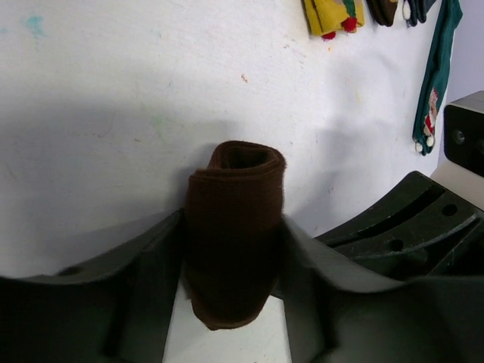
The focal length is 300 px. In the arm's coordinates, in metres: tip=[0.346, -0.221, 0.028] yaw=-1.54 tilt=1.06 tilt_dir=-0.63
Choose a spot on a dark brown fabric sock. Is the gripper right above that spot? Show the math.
Dark brown fabric sock: pixel (232, 221)
Going straight down, the gripper lands at: (229, 218)
Error right in the image ~ -0.017 m
Error up in the image ~ 0.006 m
Image right, in the arm's axes = (cos(yaw), sin(yaw)) = (cos(-1.54), sin(-1.54)) = (0.031, -1.000)
Image up, in the arm's axes = (-sin(yaw), cos(yaw)) = (1.000, 0.031)
Move = error right * image right + error up * image up = -0.017 * (0.031, -1.000) + 0.006 * (1.000, 0.031) = (0.005, 0.017) m
Target = tip + move = (0.346, -0.221) + (0.005, 0.017) = (0.351, -0.204) m
Length of the move = sqrt(0.005**2 + 0.017**2) = 0.018 m
Lined up (within 0.02 m)? 0.018 < 0.02, so yes
